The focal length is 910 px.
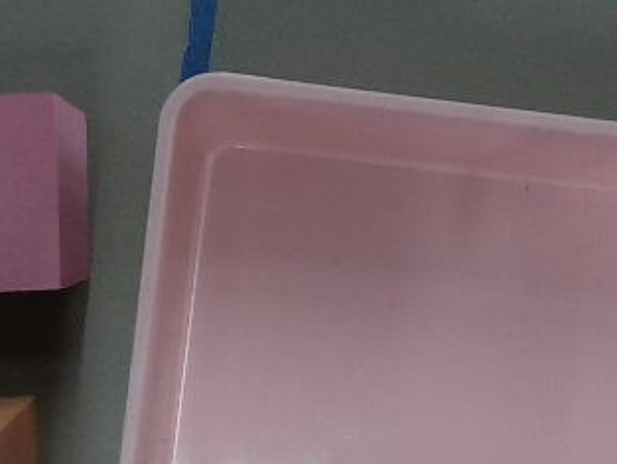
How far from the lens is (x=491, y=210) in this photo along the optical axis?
35.0cm

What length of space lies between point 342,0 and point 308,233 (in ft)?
0.292

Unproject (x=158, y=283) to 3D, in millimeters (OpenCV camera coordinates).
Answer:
(-39, 13, 238)

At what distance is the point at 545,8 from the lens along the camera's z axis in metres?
0.351

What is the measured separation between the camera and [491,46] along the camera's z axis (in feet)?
1.148

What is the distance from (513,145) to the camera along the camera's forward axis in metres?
0.283

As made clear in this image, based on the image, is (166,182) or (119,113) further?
(119,113)

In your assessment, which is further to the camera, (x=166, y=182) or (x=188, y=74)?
(x=188, y=74)

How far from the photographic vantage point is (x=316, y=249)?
13.53 inches

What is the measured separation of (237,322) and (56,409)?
0.075 metres

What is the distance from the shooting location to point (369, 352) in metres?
0.347

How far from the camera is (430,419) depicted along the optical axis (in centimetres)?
35.0

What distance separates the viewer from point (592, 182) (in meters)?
0.346

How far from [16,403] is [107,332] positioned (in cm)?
4.1

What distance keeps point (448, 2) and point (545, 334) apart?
132mm

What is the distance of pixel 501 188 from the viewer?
35.0 centimetres

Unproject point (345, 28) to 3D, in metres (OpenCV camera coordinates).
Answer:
(0.014, -0.077, 0.344)

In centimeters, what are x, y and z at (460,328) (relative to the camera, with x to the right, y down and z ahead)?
(5.8, 3.7, 35.0)

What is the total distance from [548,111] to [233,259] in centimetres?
13.4

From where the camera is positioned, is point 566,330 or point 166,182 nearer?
point 166,182

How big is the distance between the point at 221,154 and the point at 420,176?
0.076 meters
